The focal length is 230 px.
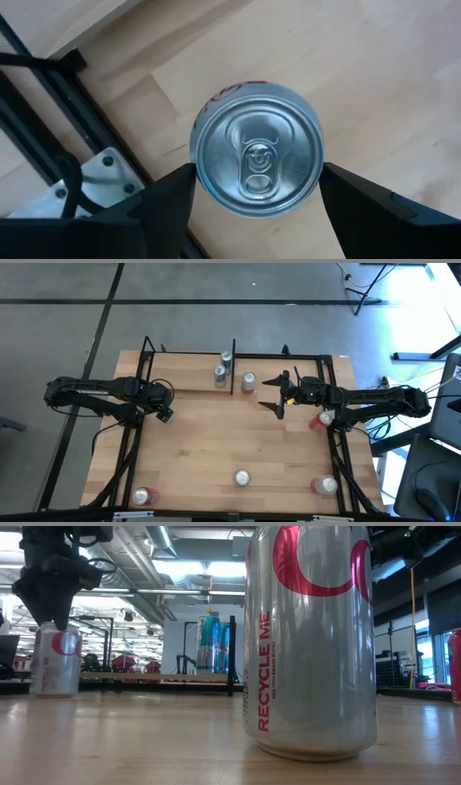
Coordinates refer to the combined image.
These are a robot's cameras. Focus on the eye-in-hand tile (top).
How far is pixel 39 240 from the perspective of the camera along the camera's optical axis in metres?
0.04

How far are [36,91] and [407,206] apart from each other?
0.861 ft

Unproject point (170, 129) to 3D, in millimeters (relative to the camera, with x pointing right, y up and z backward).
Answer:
(-59, 2, -221)

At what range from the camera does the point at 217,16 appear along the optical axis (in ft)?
0.66

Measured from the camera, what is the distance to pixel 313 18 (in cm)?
20.3

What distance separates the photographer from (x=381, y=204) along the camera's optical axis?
0.214ft

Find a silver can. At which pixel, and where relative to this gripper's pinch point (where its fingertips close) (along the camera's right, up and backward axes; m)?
(256,150), offset (0.000, 0.012, 0.014)

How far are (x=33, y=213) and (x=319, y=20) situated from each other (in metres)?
0.30

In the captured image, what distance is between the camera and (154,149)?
0.23 metres

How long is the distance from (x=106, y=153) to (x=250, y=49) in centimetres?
15.4

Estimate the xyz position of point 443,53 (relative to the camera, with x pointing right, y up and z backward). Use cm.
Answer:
(19.1, 7.1, -20.9)

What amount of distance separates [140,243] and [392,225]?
0.214ft

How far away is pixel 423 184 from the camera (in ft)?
0.77

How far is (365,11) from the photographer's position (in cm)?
20.2

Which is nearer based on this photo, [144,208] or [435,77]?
[144,208]

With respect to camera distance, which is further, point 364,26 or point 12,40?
point 364,26

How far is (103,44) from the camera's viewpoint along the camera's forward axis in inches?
8.10

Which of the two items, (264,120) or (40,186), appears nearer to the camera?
(264,120)
